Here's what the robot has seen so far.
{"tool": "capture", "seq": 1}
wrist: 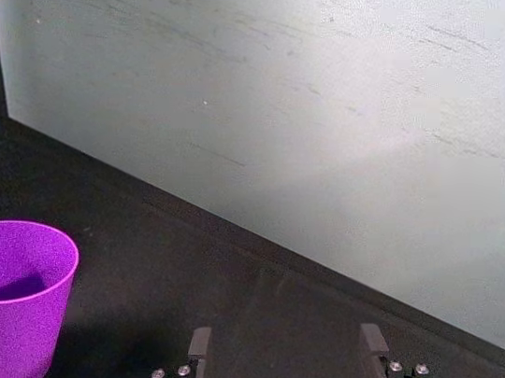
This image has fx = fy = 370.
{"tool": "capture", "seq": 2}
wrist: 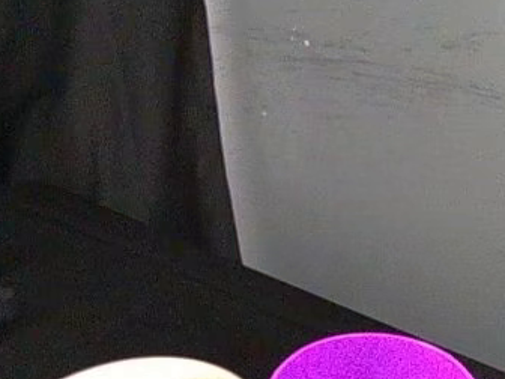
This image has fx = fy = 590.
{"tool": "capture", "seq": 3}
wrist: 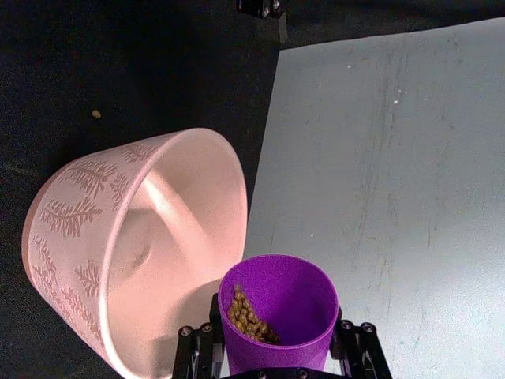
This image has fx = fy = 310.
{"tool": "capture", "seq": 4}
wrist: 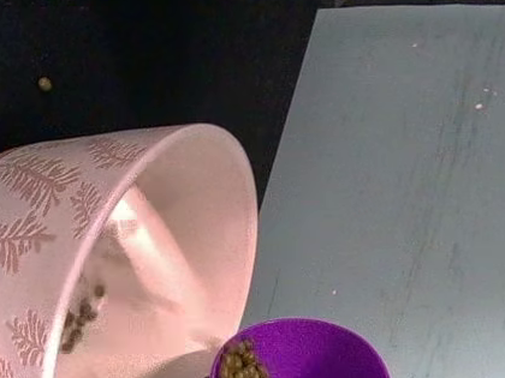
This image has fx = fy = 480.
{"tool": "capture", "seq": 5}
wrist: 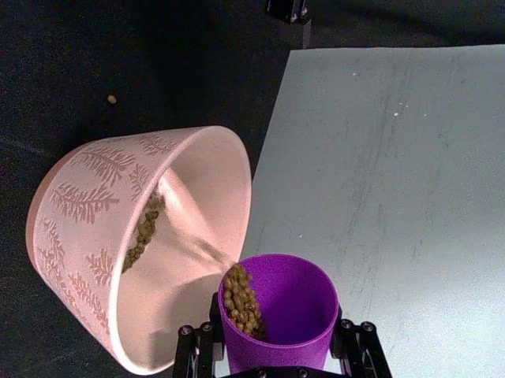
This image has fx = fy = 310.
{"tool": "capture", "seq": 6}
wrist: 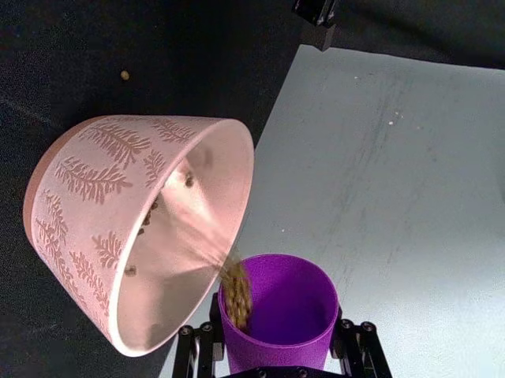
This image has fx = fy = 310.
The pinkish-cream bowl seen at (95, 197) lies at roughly 13 centimetres from the camera.
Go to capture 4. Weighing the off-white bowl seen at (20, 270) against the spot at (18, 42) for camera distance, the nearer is the off-white bowl seen at (20, 270).
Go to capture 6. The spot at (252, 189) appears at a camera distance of 75 centimetres.
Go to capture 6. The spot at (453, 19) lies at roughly 62 centimetres from the camera.
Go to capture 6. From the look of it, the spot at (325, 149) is 74 centimetres from the camera.
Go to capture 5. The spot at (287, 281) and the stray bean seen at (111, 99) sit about 15 centimetres from each other.
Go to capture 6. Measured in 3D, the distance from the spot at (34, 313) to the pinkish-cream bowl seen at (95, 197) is 12 centimetres.
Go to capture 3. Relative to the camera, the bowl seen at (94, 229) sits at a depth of 12 centimetres.
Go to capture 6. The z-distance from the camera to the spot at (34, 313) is 19 centimetres.
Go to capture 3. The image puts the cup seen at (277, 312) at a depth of 16 centimetres.
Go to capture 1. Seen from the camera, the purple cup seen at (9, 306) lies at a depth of 16 centimetres.
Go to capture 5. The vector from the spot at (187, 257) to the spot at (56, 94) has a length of 13 centimetres.
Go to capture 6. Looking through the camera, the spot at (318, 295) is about 15 centimetres away.
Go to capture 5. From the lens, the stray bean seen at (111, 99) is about 19 centimetres away.
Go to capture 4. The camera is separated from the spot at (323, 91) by 79 centimetres.
